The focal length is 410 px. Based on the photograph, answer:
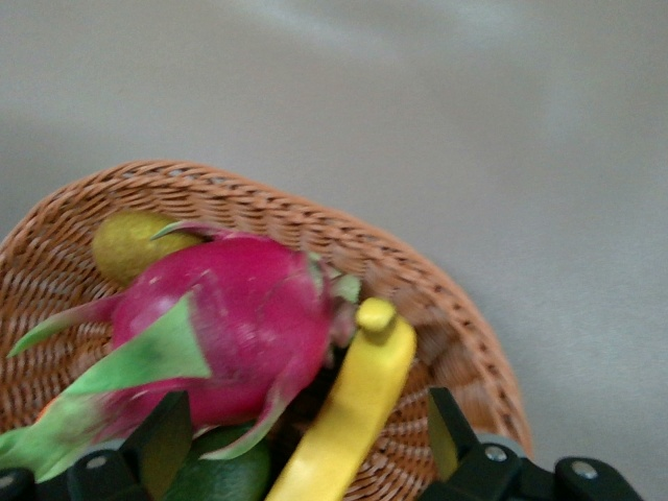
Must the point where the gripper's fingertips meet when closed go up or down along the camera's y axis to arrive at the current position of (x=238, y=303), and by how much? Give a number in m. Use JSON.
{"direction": "up", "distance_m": 0.037}

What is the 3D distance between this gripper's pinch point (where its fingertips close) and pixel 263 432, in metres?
0.042

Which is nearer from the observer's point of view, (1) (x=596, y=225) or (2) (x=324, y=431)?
(2) (x=324, y=431)

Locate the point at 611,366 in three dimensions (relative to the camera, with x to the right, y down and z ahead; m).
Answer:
(0.171, 0.072, 0.249)

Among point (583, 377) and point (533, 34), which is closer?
point (583, 377)

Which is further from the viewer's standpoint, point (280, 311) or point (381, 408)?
point (381, 408)

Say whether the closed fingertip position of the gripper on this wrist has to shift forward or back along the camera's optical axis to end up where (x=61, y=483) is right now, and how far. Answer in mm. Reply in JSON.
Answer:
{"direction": "back", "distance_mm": 63}

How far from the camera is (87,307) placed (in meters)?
0.221

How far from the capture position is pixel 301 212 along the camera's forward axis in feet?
0.752

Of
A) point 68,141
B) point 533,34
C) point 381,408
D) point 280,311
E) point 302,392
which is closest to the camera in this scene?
point 280,311

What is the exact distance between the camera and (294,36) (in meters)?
0.320

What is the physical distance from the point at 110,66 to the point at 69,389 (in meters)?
0.296

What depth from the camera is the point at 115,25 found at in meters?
0.349

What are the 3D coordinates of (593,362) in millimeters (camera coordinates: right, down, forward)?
(161, 69, 251)

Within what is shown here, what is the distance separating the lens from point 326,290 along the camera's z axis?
0.688 ft

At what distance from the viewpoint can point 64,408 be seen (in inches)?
6.06

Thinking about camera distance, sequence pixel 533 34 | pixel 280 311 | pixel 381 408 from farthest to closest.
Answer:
pixel 533 34
pixel 381 408
pixel 280 311

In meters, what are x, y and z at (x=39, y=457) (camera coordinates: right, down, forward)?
(-0.112, 0.077, 0.150)

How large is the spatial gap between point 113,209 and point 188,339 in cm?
14.0

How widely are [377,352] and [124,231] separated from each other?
161 millimetres

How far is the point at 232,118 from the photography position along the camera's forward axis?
0.317m

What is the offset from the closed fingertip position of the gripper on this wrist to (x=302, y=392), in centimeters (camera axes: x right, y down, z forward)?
(-1.0, 2.8, 8.6)

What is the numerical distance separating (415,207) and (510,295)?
87mm

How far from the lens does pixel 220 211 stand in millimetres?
256

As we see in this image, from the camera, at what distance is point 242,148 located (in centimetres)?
31.2

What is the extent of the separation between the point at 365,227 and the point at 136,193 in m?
0.151

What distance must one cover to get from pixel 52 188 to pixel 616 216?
1.401 ft
